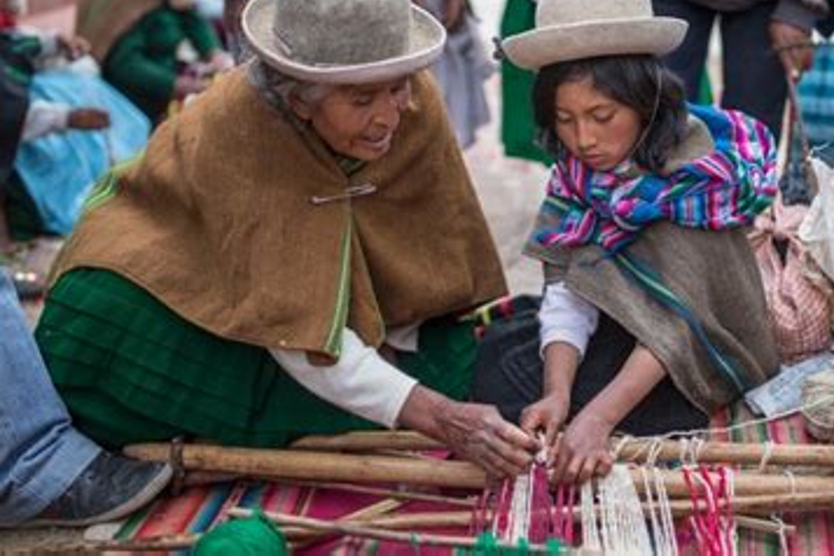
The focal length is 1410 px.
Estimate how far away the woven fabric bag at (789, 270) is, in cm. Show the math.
Edge pixels: (777, 197), (822, 351)
True size ≈ 36.5 cm
Size in the image = sqrt((822 - 777)^2 + (351 - 197)^2) = 160 px
Depth = focal length * true size / size in the image = 1410 * 36.5 / 160 = 321.7 cm
